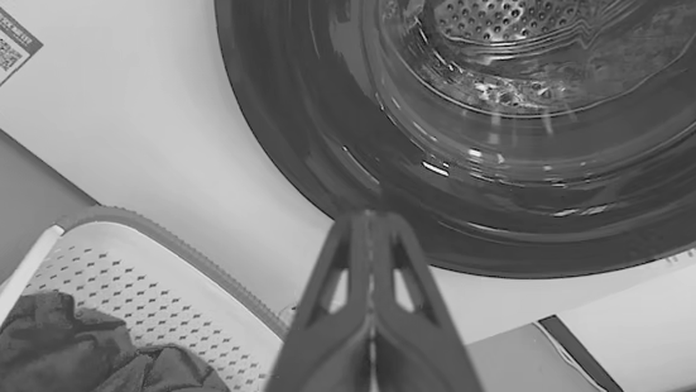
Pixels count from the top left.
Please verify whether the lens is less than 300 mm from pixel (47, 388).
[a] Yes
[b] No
[b] No
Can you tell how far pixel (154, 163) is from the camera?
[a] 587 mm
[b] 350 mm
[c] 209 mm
[a] 587 mm
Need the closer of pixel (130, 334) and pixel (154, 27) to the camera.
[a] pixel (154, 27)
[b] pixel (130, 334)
[a] pixel (154, 27)
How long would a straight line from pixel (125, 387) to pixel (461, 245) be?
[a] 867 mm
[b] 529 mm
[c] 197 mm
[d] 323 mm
[d] 323 mm
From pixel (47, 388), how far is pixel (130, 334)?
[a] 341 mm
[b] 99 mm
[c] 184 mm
[b] 99 mm
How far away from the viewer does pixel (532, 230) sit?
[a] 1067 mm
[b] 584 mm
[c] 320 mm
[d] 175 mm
[b] 584 mm
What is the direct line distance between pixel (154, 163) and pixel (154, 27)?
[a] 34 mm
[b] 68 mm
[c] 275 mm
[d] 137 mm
[d] 137 mm
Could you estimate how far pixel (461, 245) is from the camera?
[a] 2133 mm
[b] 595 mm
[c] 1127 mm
[b] 595 mm
